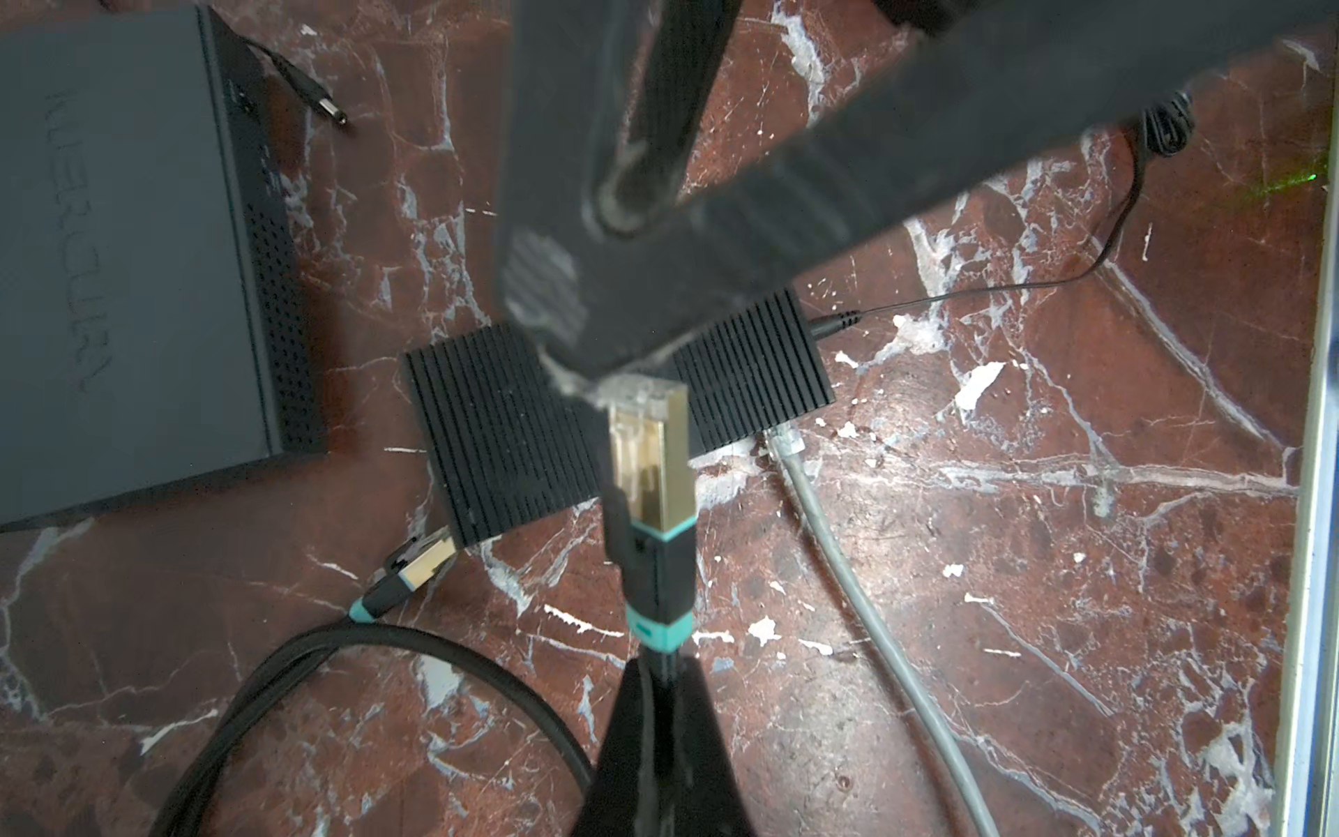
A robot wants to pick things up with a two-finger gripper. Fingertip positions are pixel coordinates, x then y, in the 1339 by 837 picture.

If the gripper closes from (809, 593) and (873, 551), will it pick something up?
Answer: Yes

